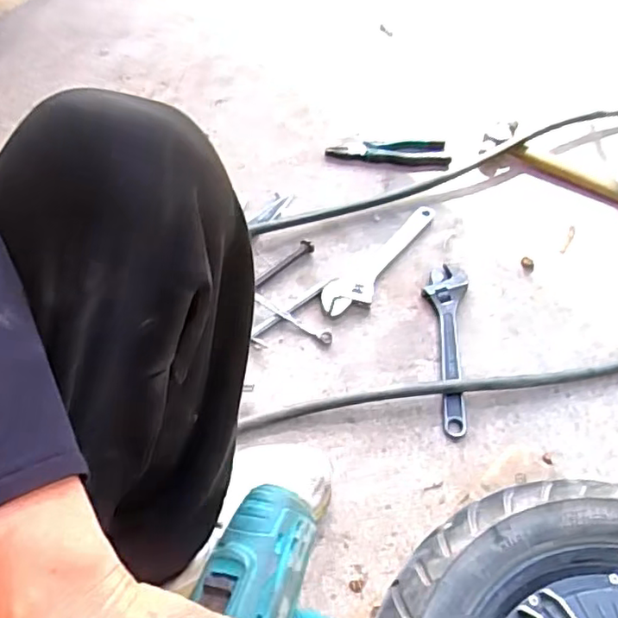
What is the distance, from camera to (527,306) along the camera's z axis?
0.829 meters

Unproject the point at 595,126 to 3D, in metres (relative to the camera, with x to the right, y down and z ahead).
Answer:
(0.479, -0.306, 1.031)

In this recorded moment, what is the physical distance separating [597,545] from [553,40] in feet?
4.078

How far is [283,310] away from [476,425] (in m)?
0.281

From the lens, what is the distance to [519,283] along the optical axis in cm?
84.7

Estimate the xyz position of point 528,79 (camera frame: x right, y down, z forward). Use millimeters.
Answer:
(526, -549, 1473)

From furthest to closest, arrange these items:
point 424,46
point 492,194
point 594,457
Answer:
1. point 424,46
2. point 492,194
3. point 594,457

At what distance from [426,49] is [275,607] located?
129.2cm

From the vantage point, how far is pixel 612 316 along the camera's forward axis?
817mm

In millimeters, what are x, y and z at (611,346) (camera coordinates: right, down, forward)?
(389, 48, 792)

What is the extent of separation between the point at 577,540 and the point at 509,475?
119 millimetres

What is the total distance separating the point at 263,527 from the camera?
32.7 cm

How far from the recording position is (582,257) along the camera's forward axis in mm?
876

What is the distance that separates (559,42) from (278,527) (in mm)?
1418

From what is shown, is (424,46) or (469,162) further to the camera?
(424,46)

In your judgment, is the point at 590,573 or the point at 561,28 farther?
the point at 561,28

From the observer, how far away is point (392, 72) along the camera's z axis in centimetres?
141.0

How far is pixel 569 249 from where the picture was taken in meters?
0.880

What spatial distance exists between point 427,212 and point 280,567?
27.18 inches

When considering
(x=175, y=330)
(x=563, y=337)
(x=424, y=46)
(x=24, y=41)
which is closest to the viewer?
(x=175, y=330)

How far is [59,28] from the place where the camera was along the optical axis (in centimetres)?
112.7

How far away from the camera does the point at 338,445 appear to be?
711mm

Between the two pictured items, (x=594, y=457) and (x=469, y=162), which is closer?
(x=594, y=457)
